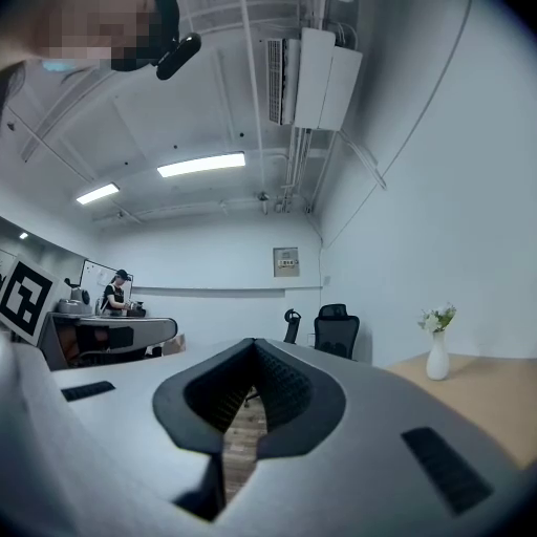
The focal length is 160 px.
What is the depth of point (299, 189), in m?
2.591
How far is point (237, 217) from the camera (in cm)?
316.8
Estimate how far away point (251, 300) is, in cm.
276.6
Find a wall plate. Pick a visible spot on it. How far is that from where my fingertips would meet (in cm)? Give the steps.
Where the fingertips would meet: pixel (246, 337), depth ≈ 10.7 cm
Wall plate: pixel (286, 261), depth ≈ 284.8 cm
Forward = object depth − fingertip depth = 284.8 − 10.7 = 274.1 cm
Right of the fingertips ≈ 57.1 cm
Down from the fingertips ≈ -8.1 cm
Straight-line distance = √(forward² + right² + down²) = √(274.1² + 57.1² + (-8.1)²) = 280.1 cm
